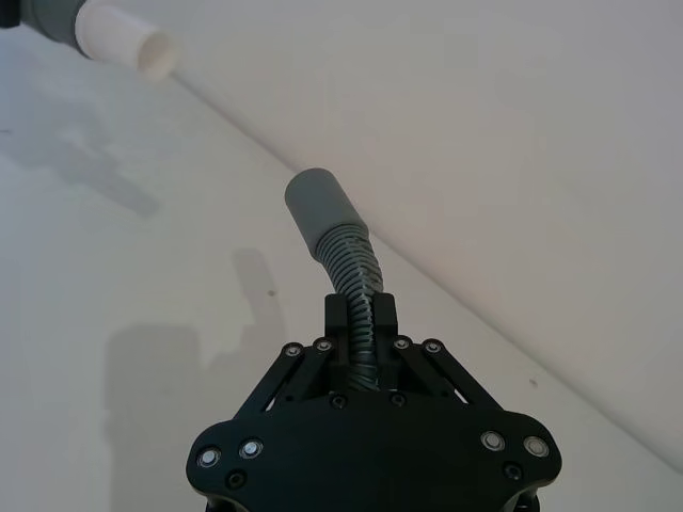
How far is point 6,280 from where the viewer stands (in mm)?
252

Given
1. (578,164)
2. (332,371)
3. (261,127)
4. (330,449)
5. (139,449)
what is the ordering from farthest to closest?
(261,127)
(578,164)
(139,449)
(332,371)
(330,449)

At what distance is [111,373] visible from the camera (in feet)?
0.797

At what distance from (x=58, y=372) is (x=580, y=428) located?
0.412 m

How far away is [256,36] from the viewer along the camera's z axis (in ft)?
1.356

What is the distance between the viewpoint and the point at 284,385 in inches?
5.38

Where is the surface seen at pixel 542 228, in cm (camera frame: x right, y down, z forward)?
(16.6, -2.3, 34.9)

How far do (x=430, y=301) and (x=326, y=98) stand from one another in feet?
0.722

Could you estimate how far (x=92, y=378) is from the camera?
0.238 meters

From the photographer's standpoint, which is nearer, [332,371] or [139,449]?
[332,371]

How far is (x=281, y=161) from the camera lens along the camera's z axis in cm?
45.9

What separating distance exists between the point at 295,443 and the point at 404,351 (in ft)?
0.190

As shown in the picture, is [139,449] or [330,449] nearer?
[330,449]

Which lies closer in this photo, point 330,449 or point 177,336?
point 330,449

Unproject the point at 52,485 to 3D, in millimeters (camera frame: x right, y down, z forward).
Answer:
(-139, 110, 199)

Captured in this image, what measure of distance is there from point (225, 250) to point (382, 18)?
229 millimetres

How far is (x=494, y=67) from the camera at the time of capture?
31.6 centimetres

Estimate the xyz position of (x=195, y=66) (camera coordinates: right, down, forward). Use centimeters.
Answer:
(-16.8, -21.5, 47.2)

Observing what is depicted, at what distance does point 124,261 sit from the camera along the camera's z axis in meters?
0.292

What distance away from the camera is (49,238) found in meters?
0.280

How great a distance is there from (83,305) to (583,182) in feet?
1.195

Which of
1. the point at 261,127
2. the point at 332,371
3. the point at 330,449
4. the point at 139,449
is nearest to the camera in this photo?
the point at 330,449

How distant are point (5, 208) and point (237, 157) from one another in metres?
0.195
